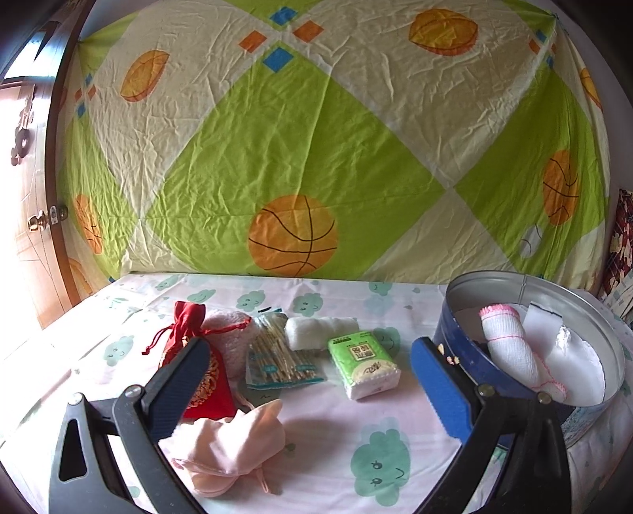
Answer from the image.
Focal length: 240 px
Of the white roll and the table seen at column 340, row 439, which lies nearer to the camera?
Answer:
The table
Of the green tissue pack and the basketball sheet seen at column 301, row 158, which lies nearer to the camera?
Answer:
The green tissue pack
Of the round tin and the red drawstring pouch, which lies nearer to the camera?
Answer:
The round tin
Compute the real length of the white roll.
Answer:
7.5 cm
